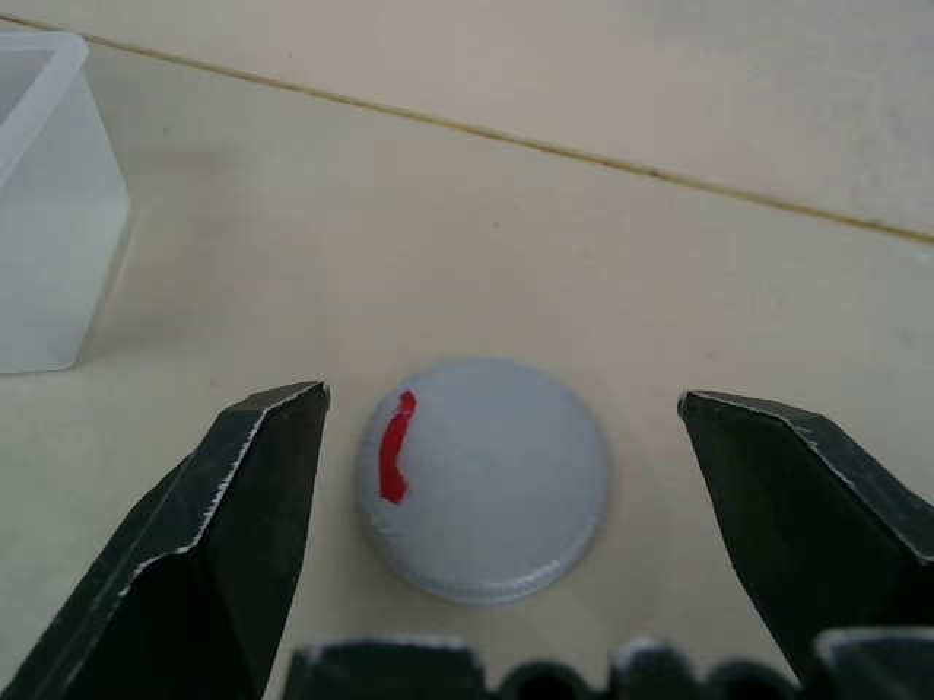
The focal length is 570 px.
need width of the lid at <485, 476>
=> 52 mm
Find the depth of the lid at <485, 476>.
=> 114 mm
